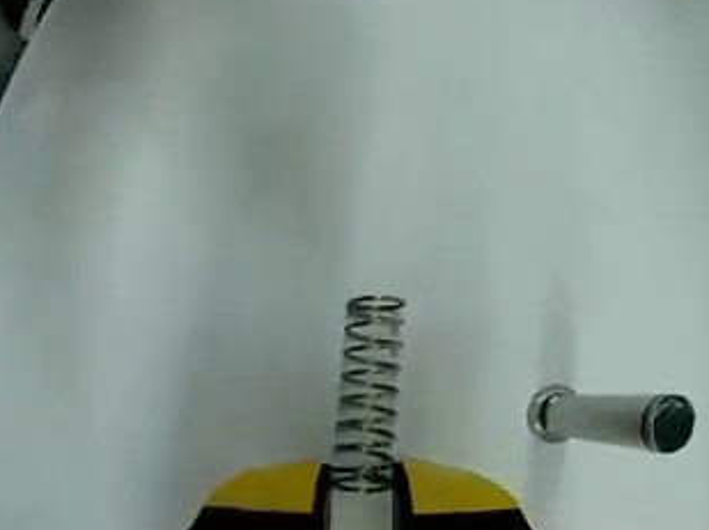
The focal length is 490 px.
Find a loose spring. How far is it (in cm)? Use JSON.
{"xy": [372, 372], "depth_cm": 12.2}
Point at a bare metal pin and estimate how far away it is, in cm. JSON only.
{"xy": [613, 421], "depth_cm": 8.5}
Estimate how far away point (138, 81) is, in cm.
15.3
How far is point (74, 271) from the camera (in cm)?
13.4
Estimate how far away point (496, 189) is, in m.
0.143
